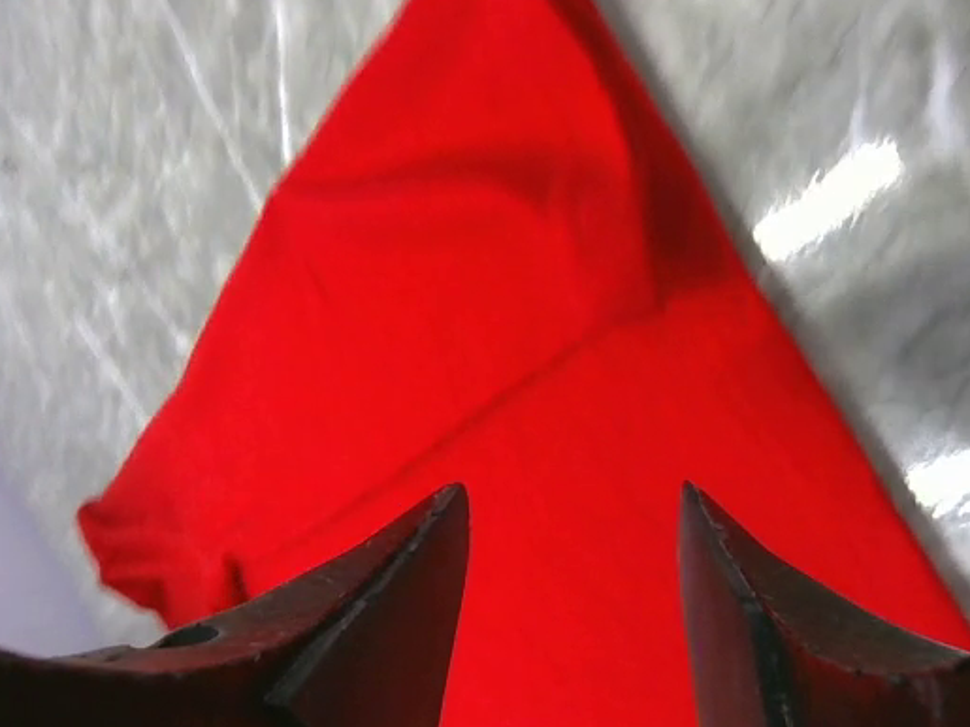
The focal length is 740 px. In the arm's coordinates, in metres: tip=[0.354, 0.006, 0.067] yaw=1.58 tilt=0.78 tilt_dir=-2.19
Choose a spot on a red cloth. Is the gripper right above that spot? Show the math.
Red cloth: pixel (492, 292)
Where the gripper would land: (706, 415)
Offset right in the image ≈ -0.072 m
Offset up in the image ≈ 0.020 m
Image right, in the arm's axes = (cos(yaw), sin(yaw)) = (cos(1.58), sin(1.58)) = (-0.009, 1.000)
Image up, in the arm's axes = (-sin(yaw), cos(yaw)) = (-1.000, -0.009)
Move = offset right * image right + offset up * image up = -0.072 * (-0.009, 1.000) + 0.020 * (-1.000, -0.009) = (-0.019, -0.072) m
New position = tip + move = (0.354, 0.006) + (-0.019, -0.072) = (0.335, -0.066) m
Length of the move = sqrt((-0.019)^2 + (-0.072)^2) = 0.074 m
Lined up (within 0.02 m)? 0.074 >= 0.02, so no
